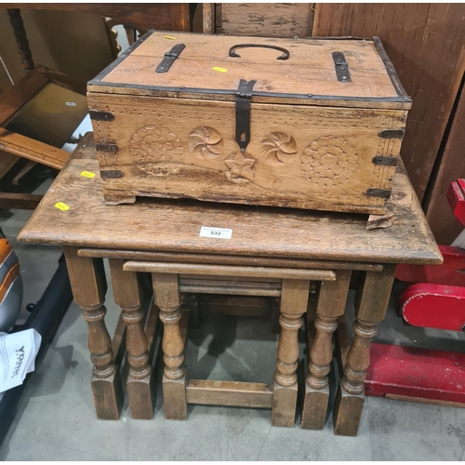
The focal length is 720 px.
Say how far the carved wooden box located at 250,122 is from the metal latch clasp located at 243,112. Give it in millimeters. Format: JSON
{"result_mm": 17}

The chest lid — how long is it? Give it in millimeters. Format: JSON
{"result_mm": 406}

Longest visible extent of the table top located at 238,219? Give it in millimeters. Format: JSON
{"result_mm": 534}

I need the length of the metal latch clasp located at 243,112. Give it in millimeters. Format: JSON
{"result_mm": 91}

how far between the chest lid located at 259,65 and the oak occasional table located at 249,272
Give it in millimeters. Format: JSON
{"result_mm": 284}

Compute the real length of the carved wooden box. Give it in millimeters. Format: JSON
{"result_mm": 410}

